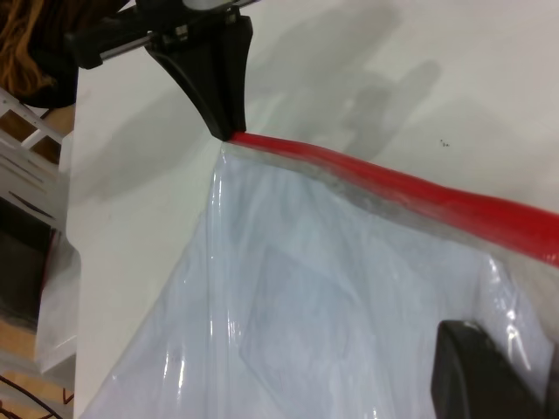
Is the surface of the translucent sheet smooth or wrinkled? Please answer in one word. Wrinkled
What distance is there between the spot at x=380, y=218 and the spot @ x=289, y=323, in millimeters? 78
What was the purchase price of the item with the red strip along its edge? The photo cannot show this.
State how much farther from the camera the spot at x=18, y=110 is than the spot at x=350, y=146. Answer in millimeters. 975
Which is closer to the camera if you compare the spot @ x=289, y=323 and the spot at x=283, y=63? spot @ x=289, y=323
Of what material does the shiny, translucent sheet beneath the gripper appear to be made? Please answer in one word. Plastic
Could you estimate how far the spot at x=330, y=325 is from the camera, in millimeters? 284
